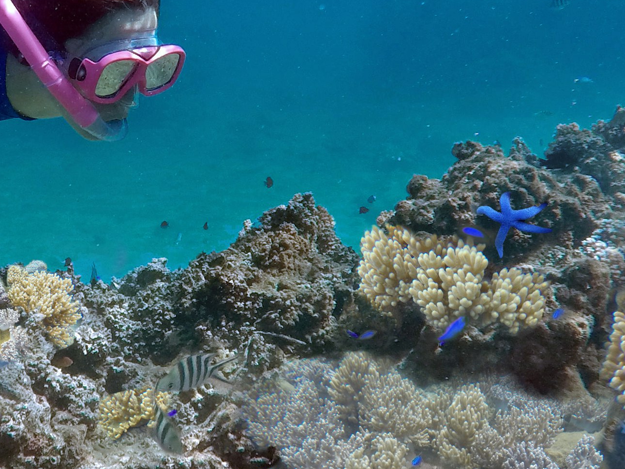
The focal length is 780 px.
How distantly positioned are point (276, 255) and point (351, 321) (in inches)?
26.1

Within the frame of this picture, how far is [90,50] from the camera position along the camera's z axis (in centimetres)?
296

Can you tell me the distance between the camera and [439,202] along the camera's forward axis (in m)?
5.91

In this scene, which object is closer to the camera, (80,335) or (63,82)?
(63,82)

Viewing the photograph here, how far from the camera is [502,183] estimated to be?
20.1 ft

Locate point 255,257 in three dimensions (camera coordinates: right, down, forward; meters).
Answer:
(-0.44, 0.15, 5.59)

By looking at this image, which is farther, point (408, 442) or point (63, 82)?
point (408, 442)

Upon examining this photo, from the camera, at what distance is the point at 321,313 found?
5.44 m

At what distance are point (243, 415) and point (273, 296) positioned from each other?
978mm

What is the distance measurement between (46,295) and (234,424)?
1.64 metres

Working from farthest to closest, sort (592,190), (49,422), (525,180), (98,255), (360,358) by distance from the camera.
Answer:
(98,255) > (592,190) > (525,180) > (360,358) > (49,422)

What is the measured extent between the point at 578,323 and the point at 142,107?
1220 inches

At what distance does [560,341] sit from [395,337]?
935mm

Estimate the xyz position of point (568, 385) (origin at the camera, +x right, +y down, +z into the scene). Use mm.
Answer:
(1427, 858, 5368)

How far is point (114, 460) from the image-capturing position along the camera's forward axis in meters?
4.20

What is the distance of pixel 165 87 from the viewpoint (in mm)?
3533

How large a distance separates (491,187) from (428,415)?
2.04 m

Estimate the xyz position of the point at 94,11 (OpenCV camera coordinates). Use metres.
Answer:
(-0.85, -0.87, 2.90)

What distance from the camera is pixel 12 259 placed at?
12460mm

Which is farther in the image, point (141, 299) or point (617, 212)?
point (617, 212)

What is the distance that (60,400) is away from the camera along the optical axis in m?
4.47

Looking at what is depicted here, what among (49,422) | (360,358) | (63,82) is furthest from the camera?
(360,358)

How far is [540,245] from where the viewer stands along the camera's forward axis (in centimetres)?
605
